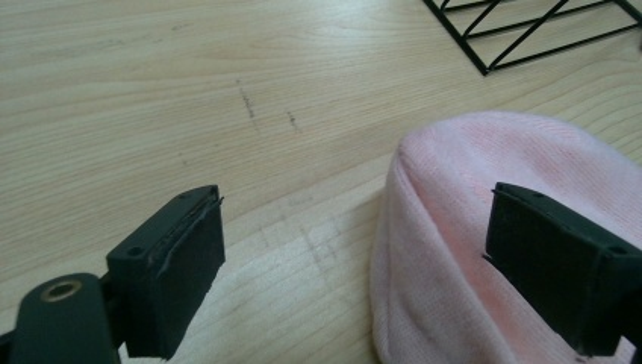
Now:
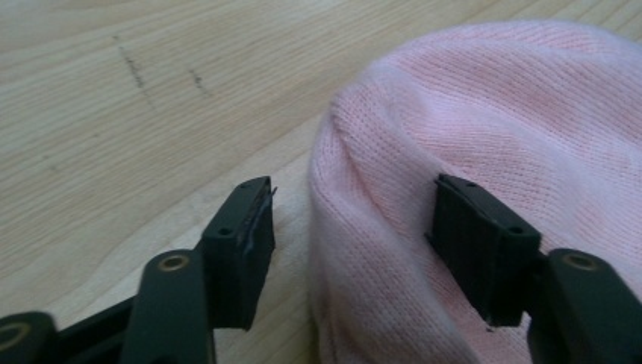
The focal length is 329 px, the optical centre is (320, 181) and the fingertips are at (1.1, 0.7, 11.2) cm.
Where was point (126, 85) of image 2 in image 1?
[241, 115]
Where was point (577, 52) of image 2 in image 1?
[568, 140]
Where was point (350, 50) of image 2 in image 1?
[401, 118]
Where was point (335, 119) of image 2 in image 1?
[402, 155]
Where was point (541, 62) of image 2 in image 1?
[545, 141]
